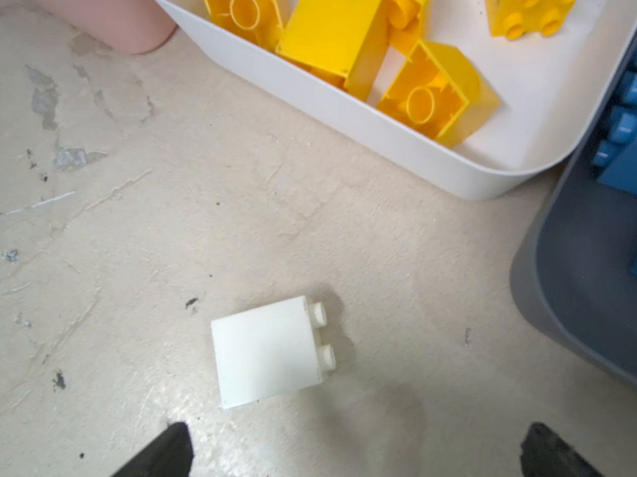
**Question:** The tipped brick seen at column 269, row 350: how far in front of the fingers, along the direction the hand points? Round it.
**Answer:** 4 cm

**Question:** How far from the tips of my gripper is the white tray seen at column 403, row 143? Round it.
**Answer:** 10 cm

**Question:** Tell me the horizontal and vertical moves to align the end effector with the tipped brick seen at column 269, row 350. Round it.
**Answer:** 3 cm left, 0 cm up

